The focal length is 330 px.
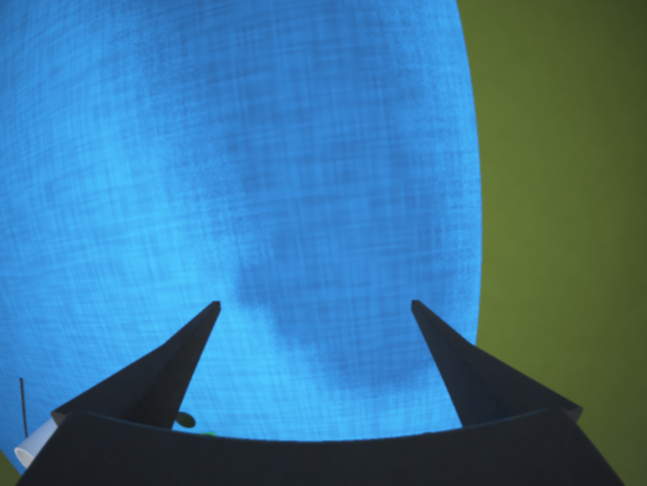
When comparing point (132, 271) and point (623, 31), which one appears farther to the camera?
point (623, 31)

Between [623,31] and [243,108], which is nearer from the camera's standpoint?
[243,108]

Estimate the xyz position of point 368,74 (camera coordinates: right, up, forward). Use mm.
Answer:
(31, 114, 201)

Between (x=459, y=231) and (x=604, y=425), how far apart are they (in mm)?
2337

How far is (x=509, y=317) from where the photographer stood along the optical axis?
1.073m

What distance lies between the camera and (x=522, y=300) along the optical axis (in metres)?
1.055

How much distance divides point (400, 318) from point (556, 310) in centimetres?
122.2

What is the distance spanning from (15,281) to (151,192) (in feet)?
0.734

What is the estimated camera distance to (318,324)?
0.819 feet

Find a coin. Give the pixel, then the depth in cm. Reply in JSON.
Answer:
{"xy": [185, 420], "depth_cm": 28.0}

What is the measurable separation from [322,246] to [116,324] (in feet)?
0.669

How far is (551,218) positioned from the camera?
972 mm

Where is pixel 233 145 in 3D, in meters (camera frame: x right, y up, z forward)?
(-0.063, 0.067, 0.214)

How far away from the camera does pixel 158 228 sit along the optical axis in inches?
9.03

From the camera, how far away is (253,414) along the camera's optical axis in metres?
0.277

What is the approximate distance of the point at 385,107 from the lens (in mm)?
207

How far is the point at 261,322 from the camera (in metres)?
0.249

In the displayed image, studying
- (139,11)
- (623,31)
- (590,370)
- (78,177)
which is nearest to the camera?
(139,11)
